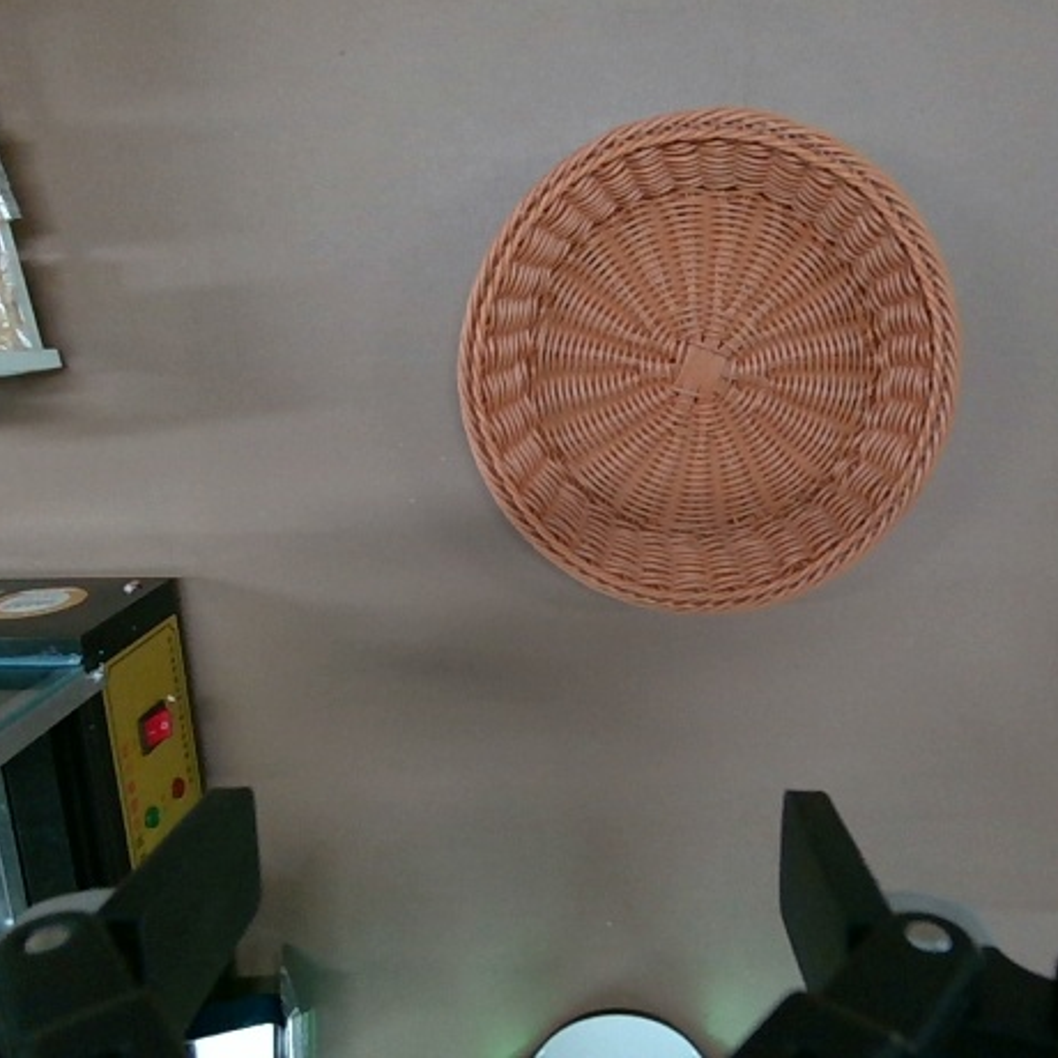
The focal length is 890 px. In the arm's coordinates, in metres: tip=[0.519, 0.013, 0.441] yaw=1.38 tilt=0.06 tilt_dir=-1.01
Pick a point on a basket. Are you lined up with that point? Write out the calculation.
Basket: at (707, 362)
Going straight down, the gripper lands at: (598, 463)
Offset right in the image: about 0.069 m
Offset up in the image: about 0.065 m
Image right, in the arm's axes = (cos(yaw), sin(yaw)) = (cos(1.38), sin(1.38)) = (0.190, 0.982)
Image up, in the arm's axes = (-sin(yaw), cos(yaw)) = (-0.982, 0.190)
Move = offset right * image right + offset up * image up = 0.069 * (0.190, 0.982) + 0.065 * (-0.982, 0.190) = (-0.051, 0.080) m
Goal = tip + move = (0.519, 0.013) + (-0.051, 0.080) = (0.468, 0.093) m
Distance to move = sqrt((-0.051)^2 + 0.080^2) = 0.095 m
Lined up (within 0.02 m)? 0.095 >= 0.02, so no
